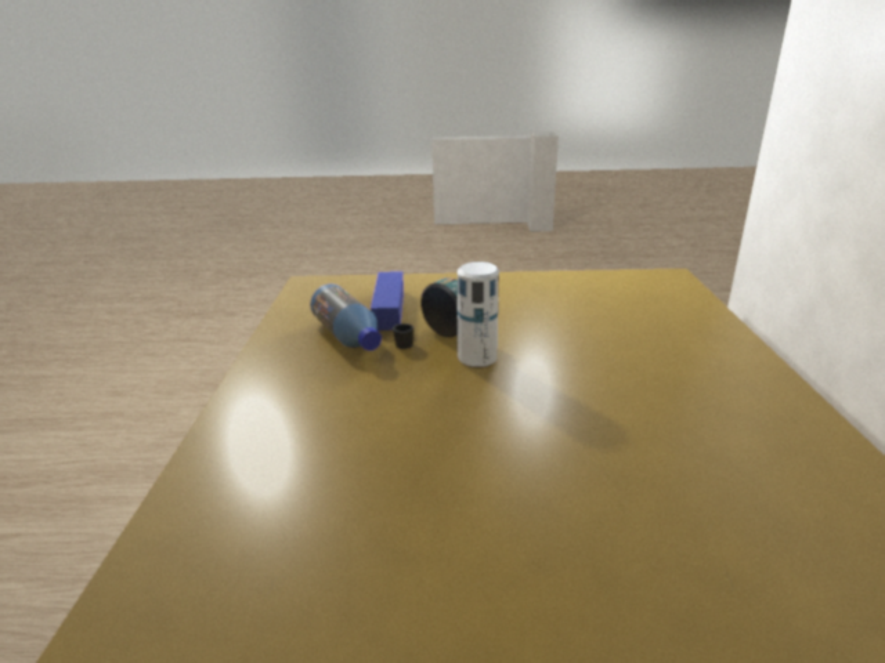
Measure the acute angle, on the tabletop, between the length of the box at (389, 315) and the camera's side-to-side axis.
89 degrees
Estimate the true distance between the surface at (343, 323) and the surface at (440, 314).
6 inches
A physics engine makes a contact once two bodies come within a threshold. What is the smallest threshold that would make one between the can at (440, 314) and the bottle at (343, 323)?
3 inches
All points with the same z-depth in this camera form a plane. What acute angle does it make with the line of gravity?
26 degrees
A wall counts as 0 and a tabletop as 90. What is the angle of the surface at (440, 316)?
0 degrees
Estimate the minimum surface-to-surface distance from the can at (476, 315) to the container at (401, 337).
3 inches
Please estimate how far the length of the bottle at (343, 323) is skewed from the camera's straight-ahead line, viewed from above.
31 degrees
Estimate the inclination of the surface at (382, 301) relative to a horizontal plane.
2 degrees
